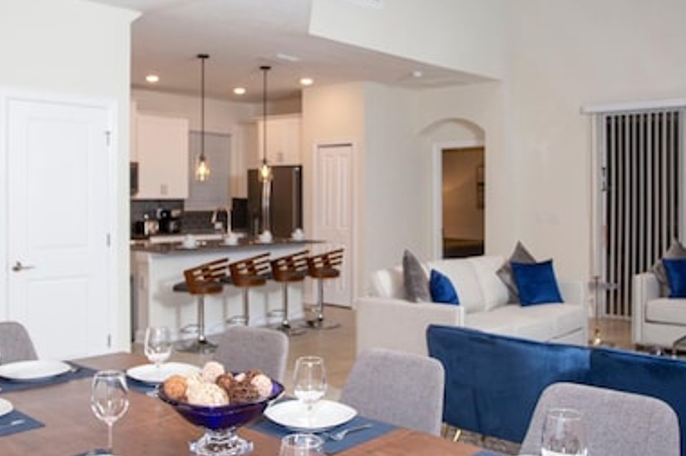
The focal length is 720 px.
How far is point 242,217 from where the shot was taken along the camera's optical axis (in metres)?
10.4

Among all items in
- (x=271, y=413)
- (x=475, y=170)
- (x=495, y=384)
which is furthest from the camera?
(x=475, y=170)

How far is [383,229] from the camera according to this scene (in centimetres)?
886

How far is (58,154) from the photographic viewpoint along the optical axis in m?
4.92

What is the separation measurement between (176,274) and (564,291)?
11.4 feet

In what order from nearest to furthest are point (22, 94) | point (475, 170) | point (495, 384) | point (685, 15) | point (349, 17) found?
point (495, 384) < point (22, 94) < point (349, 17) < point (685, 15) < point (475, 170)

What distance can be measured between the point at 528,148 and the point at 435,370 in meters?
6.96

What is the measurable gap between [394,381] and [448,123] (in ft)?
23.8

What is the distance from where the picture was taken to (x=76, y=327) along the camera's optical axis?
16.8 feet

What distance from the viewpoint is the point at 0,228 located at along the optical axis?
15.1 feet

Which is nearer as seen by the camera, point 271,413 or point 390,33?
point 271,413

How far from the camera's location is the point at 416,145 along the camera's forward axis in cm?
932

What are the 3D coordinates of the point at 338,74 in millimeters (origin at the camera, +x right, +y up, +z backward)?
(-53, 1705, -7990)

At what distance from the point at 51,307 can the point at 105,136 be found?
4.24 ft

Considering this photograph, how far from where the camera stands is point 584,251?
27.7 feet

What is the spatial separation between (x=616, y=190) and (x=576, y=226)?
0.60 metres

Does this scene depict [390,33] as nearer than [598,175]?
Yes

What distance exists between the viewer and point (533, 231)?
8794mm

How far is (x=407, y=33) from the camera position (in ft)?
23.2

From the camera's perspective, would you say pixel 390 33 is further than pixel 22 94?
Yes

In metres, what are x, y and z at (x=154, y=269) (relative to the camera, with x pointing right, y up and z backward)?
(-1.71, -0.37, -6.50)

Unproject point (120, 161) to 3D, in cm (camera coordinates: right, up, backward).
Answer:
(-167, 50, -532)

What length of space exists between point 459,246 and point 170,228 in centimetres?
434
